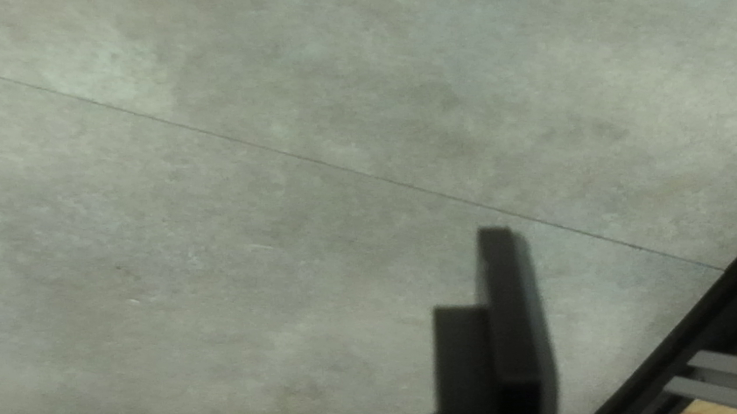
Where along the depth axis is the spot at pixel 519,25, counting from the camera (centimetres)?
28.2 centimetres.
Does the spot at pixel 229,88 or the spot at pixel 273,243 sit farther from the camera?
The spot at pixel 273,243.
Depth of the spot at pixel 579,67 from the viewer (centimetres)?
29.3 centimetres.
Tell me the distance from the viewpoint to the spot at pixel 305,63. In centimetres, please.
28.8 centimetres.
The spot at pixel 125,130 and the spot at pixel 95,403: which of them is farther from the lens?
The spot at pixel 95,403.
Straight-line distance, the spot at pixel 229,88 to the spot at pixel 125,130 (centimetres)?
3.7 centimetres.
